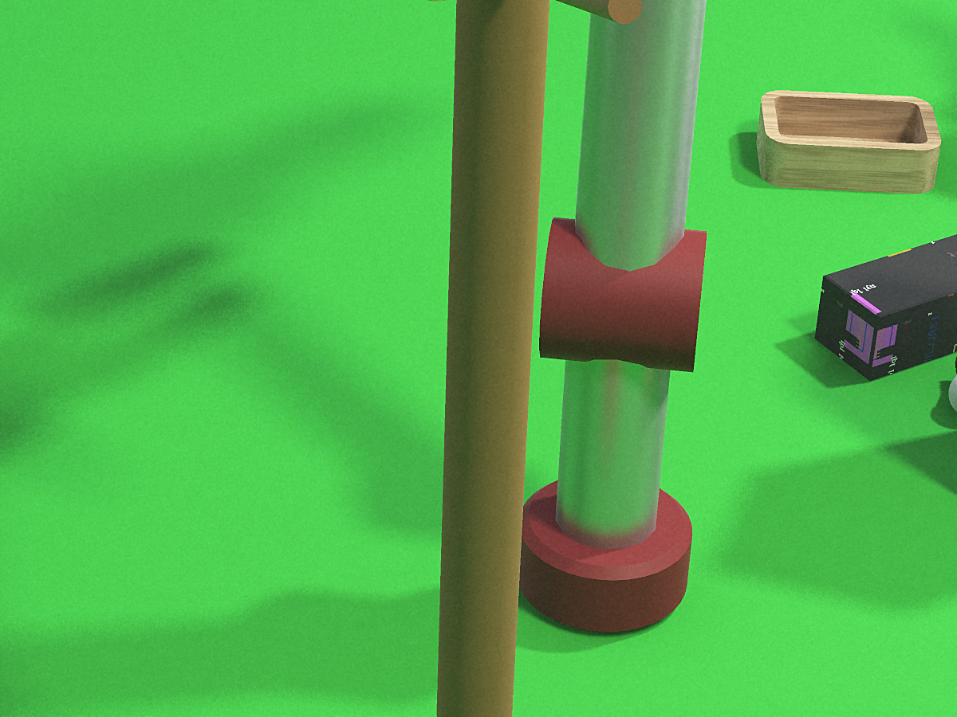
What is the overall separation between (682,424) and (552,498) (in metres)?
0.131

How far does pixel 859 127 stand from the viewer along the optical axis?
1.301m

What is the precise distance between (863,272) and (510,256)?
0.538 m

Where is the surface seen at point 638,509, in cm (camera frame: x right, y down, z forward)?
(6.5, 6.1, 91.8)

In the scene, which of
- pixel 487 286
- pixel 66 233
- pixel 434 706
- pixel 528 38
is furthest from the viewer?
pixel 66 233

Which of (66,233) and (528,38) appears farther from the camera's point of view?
(66,233)

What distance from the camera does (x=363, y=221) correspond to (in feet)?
3.976

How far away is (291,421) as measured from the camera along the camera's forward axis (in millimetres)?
1054

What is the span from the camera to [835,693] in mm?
908

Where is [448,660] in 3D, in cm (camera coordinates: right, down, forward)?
(-0.9, 9.2, 68.5)

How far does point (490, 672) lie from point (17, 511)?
37.1 centimetres

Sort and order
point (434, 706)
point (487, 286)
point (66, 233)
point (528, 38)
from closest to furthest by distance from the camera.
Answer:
point (528, 38)
point (487, 286)
point (434, 706)
point (66, 233)

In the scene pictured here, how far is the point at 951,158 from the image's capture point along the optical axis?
1293 mm

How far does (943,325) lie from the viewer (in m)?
1.106

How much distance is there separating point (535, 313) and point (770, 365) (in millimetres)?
122

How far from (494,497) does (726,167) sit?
660 mm

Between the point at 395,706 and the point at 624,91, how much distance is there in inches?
10.18

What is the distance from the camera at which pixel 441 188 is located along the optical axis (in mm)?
1245

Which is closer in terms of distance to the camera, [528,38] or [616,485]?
[528,38]

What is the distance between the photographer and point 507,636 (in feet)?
2.231

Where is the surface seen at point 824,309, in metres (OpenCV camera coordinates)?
(0.170, -0.024, 1.114)

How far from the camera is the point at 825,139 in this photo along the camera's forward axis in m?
1.302
